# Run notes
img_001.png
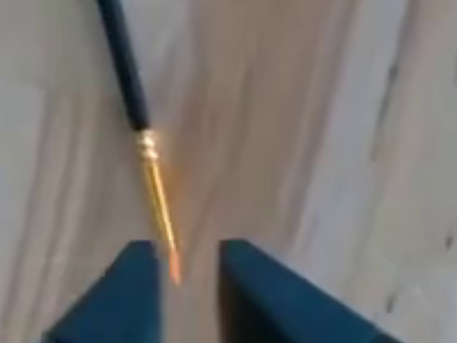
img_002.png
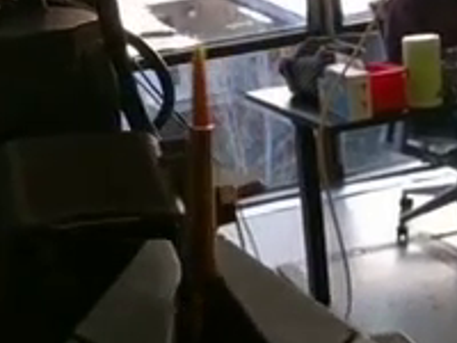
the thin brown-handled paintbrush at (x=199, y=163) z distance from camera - 10.1 centimeters.
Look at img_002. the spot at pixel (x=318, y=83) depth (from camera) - 256.9 centimeters.
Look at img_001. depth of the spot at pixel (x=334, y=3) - 15.7 centimeters.
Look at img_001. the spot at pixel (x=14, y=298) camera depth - 17.1 centimeters.
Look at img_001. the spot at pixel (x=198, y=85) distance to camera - 16.0 centimeters.
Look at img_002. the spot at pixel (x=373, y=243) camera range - 340.0 centimeters.
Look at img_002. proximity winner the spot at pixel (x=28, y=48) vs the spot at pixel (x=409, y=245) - The spot at pixel (x=28, y=48).
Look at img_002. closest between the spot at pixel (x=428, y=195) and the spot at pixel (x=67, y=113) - The spot at pixel (x=67, y=113).
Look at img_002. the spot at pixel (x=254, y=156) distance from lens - 368.7 centimeters.
